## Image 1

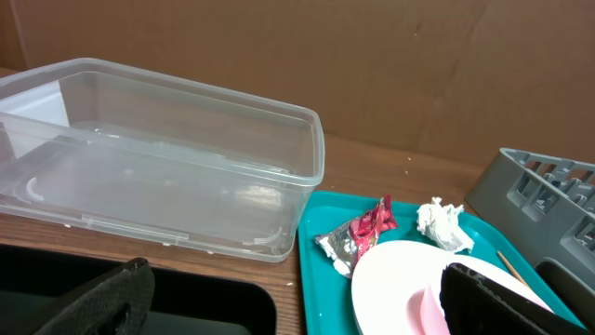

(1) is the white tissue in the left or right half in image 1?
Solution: Right.
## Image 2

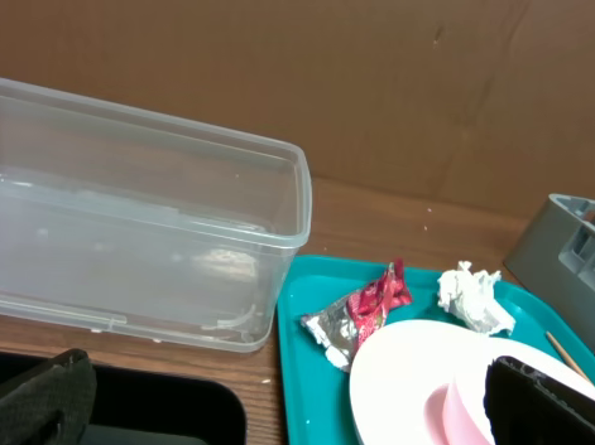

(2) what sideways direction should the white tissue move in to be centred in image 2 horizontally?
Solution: Left.
